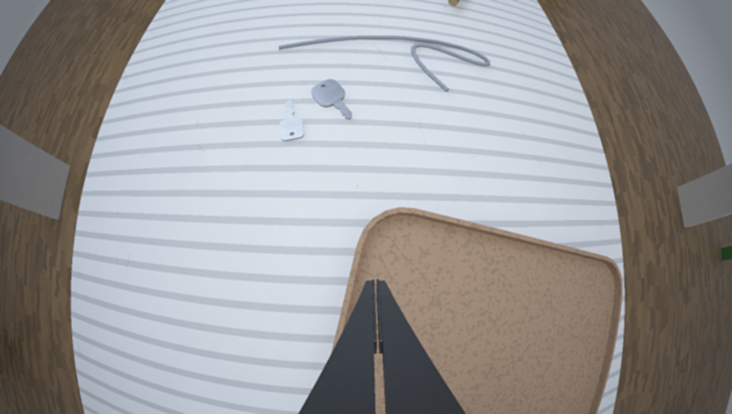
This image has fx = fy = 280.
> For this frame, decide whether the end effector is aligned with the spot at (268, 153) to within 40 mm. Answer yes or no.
No.
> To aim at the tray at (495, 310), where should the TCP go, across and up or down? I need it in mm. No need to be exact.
94 mm to the right, 75 mm down.
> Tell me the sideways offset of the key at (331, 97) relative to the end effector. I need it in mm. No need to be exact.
33 mm to the left.
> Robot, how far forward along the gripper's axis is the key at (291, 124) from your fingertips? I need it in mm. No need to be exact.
137 mm.
